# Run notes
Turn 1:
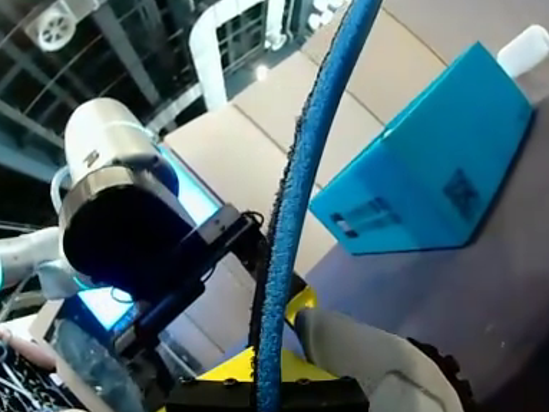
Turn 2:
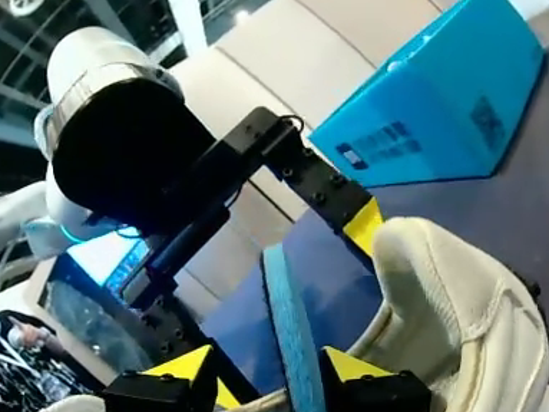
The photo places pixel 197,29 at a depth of 468 centimetres.
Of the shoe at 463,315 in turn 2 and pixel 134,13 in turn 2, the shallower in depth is the shoe at 463,315 in turn 2.
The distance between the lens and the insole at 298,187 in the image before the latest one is 8 centimetres.
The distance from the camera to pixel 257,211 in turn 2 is 188 centimetres.
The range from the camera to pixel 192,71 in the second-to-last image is 535 centimetres.
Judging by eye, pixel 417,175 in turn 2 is 37 centimetres from the camera.
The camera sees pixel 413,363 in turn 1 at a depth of 9 centimetres.
